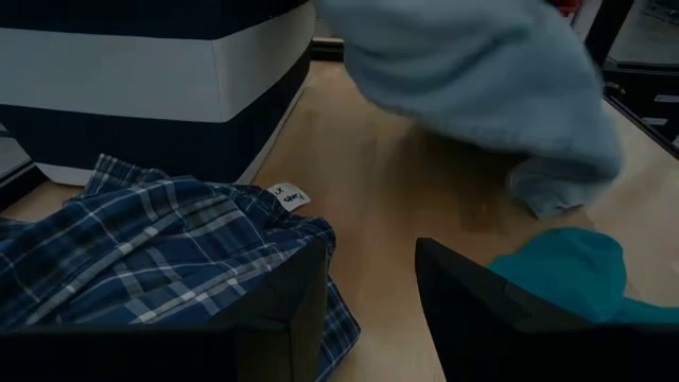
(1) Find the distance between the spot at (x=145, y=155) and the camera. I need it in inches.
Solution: I'd estimate 11.9 in.
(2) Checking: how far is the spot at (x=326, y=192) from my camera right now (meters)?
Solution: About 0.351 m from the camera.
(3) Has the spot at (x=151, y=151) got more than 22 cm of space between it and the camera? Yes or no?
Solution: Yes
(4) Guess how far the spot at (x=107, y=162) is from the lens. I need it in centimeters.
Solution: Estimated at 30.1 cm.
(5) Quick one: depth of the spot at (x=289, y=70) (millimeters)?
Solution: Somewhere near 408 mm.
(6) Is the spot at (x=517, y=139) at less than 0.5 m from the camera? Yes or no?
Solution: Yes
